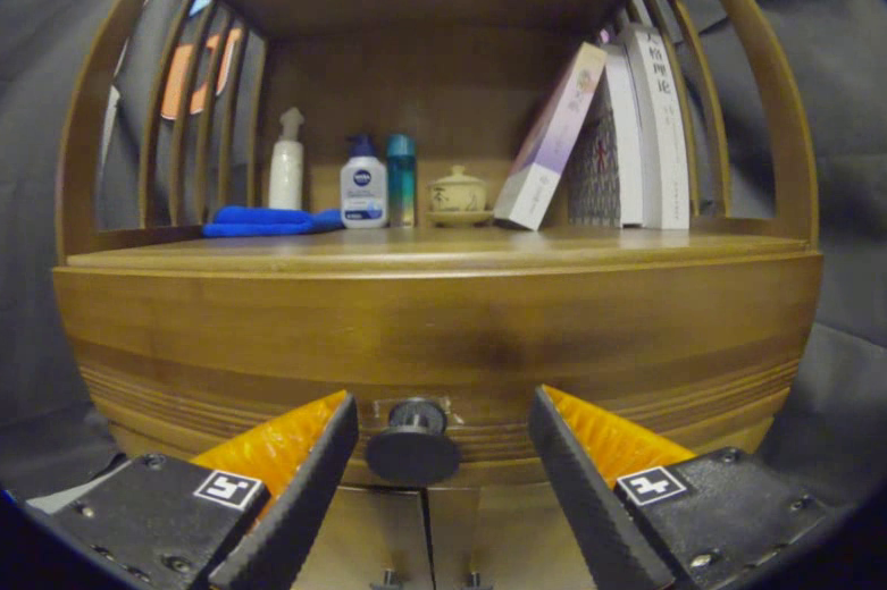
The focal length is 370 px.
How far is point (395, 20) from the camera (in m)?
0.473
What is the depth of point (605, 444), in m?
0.092
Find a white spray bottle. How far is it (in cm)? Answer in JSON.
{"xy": [287, 166], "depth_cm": 47.2}
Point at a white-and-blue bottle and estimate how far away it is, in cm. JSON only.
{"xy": [365, 187], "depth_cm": 47.4}
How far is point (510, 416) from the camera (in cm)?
15.5
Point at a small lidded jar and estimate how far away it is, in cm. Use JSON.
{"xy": [459, 193], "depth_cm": 43.7}
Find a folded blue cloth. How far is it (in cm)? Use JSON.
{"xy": [265, 221], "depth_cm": 37.4}
